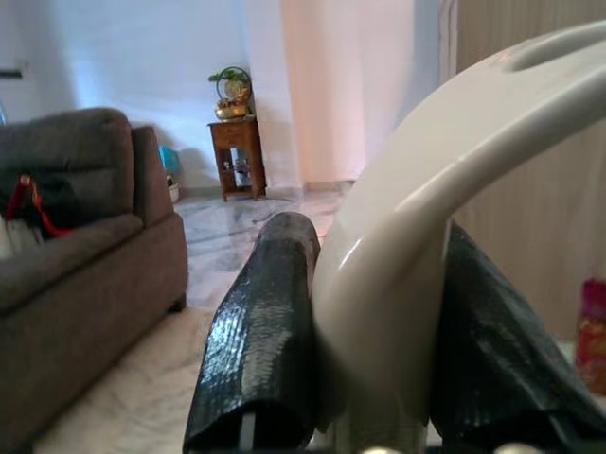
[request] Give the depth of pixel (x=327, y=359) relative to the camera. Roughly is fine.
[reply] Around 62 millimeters.
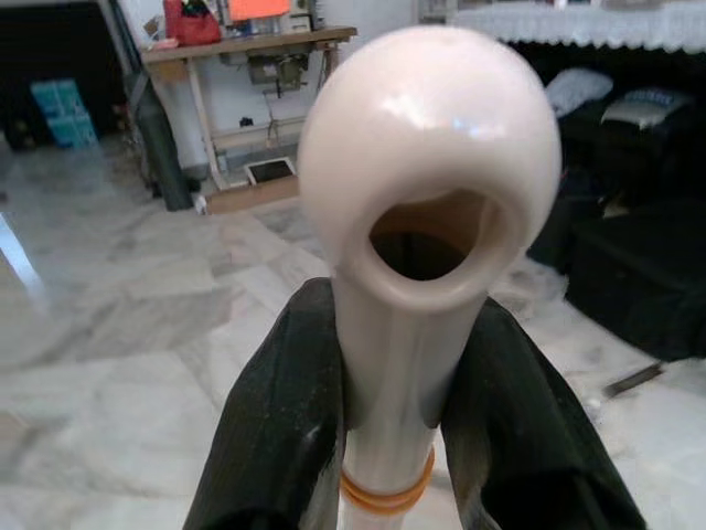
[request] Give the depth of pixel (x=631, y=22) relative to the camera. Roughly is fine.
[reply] Around 1310 millimeters.
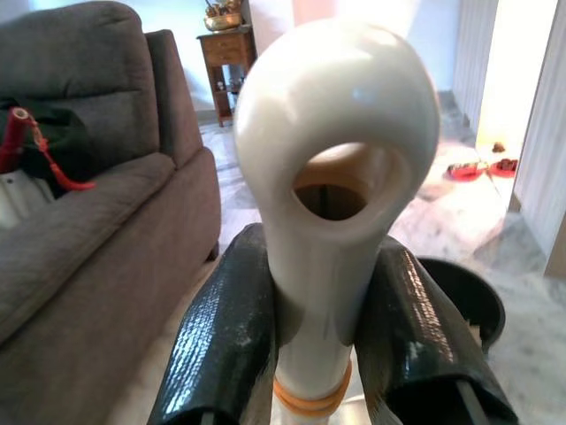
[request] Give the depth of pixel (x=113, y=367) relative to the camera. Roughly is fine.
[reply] Around 821 millimeters.
